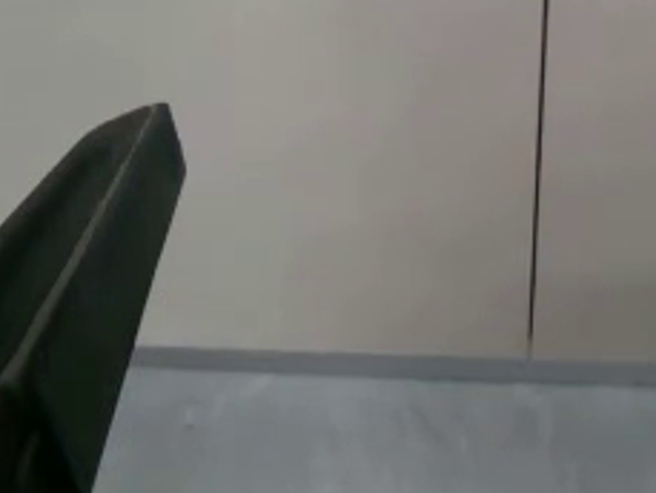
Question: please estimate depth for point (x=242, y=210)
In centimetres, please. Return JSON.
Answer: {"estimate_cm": 71.2}

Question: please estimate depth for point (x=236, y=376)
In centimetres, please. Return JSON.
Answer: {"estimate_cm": 78.1}

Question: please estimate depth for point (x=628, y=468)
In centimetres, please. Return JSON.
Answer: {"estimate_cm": 69.8}

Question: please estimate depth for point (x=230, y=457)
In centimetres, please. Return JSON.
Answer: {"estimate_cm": 74.8}

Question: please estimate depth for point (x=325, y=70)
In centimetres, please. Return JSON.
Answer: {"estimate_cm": 60.2}

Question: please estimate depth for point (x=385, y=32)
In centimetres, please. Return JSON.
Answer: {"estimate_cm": 57.0}

